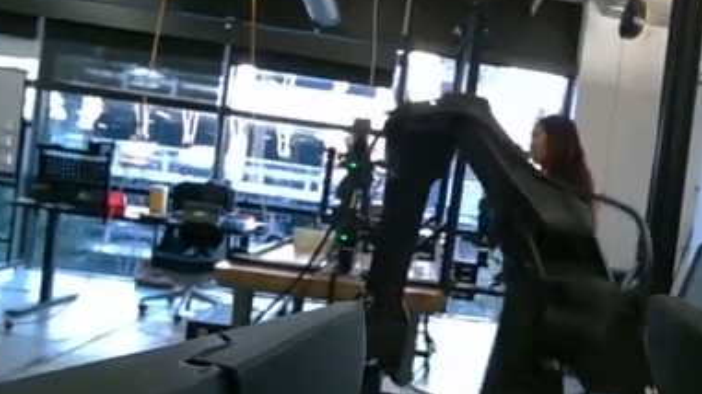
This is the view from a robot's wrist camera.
Input: Which one is more in the foreground, the point at [4, 356] or the point at [328, 372]?
Output: the point at [328, 372]
Input: need distance the point at [139, 122] to the point at [4, 356]
Output: ~2.1m
Input: What's the depth to the point at [124, 122]?
Output: ~4.8m
Input: How far is the point at [328, 372] to the point at [34, 225]?
Output: ~4.9m
